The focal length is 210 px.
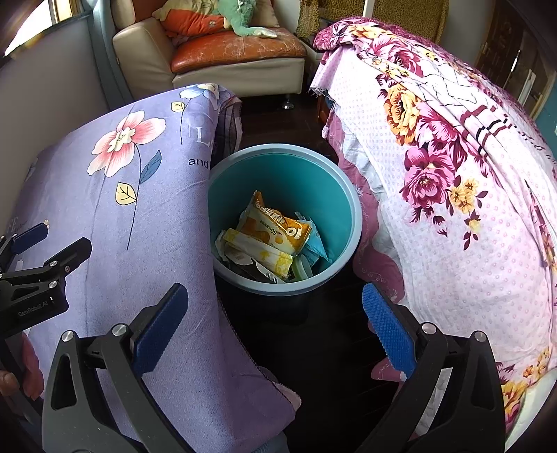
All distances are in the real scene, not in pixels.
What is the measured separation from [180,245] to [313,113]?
115.7cm

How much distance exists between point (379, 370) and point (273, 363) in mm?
309

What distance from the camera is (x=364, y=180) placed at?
51.1 centimetres

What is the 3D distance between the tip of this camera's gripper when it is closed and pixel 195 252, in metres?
0.103

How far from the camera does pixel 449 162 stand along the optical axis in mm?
226

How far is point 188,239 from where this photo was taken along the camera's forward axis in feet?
0.658

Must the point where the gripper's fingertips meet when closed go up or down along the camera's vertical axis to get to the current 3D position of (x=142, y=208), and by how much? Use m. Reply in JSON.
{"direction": "up", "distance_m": 0.055}

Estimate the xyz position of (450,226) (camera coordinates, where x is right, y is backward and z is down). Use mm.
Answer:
(259, -238, 3)

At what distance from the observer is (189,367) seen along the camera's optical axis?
14.5 cm

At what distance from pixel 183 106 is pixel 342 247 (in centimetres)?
36.1

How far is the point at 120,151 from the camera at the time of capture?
26.9cm

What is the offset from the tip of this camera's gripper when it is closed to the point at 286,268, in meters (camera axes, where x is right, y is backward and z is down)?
(0.015, -0.176, 0.026)

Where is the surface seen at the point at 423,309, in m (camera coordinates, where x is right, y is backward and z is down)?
(0.245, -0.271, 0.140)

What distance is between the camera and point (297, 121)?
1.058 m

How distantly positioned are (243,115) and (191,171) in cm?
99.5

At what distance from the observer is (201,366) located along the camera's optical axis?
0.146 metres

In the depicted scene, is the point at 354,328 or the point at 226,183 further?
the point at 354,328

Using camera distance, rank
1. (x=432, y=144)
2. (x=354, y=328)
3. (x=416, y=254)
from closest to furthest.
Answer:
1. (x=432, y=144)
2. (x=416, y=254)
3. (x=354, y=328)

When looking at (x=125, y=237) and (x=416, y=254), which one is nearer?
(x=125, y=237)

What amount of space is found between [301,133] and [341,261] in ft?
2.991

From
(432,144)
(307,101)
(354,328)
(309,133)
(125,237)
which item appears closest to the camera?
(125,237)

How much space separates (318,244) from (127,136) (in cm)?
38.8

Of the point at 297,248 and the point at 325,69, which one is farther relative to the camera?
the point at 325,69

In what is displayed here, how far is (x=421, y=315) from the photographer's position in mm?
278

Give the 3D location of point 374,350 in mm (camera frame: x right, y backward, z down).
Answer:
(318, -550, 404)

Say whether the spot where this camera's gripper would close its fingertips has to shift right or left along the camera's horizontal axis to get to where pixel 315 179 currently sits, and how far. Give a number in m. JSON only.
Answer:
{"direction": "right", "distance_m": 0.068}

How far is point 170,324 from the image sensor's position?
0.278 feet
